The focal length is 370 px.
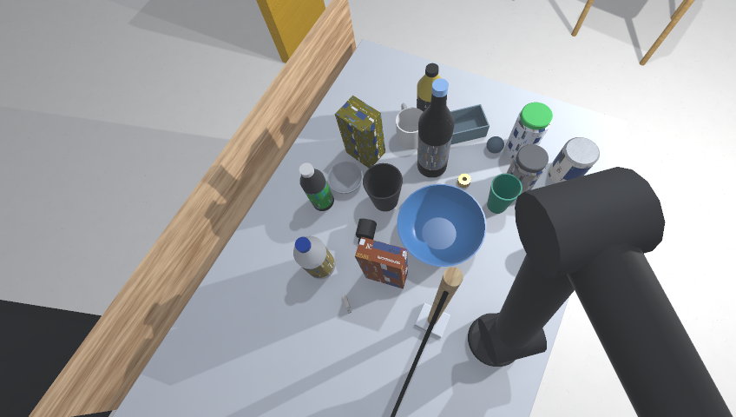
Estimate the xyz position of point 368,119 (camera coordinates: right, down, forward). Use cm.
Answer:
(0.1, -19.8, 83.5)

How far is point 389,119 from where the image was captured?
103.5 cm

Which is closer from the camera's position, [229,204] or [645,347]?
[645,347]

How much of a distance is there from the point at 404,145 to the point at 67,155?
2170 millimetres

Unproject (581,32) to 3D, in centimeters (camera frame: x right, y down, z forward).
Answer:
(119.9, -98.5, 209.8)

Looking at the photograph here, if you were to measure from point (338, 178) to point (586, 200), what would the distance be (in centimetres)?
72.4

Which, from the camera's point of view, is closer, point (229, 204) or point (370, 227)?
point (370, 227)

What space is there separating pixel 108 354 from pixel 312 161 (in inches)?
24.63

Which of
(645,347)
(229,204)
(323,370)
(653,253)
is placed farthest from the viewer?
(653,253)

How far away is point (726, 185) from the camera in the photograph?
1684 millimetres

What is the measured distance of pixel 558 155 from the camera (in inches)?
33.84

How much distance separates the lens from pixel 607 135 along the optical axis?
0.947 m

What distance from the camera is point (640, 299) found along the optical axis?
0.956ft

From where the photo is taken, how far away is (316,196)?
2.849 ft

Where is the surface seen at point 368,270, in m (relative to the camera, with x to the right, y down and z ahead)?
(0.001, 0.129, 0.781)

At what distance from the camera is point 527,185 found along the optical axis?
846 mm

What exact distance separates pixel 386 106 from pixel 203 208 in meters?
0.551

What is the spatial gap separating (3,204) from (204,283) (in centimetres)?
199.8

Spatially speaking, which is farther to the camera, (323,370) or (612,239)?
(323,370)

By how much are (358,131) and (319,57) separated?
1.167 ft

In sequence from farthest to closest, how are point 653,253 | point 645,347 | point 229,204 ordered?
1. point 653,253
2. point 229,204
3. point 645,347

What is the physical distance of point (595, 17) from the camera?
2128mm

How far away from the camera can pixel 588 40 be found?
2073 millimetres
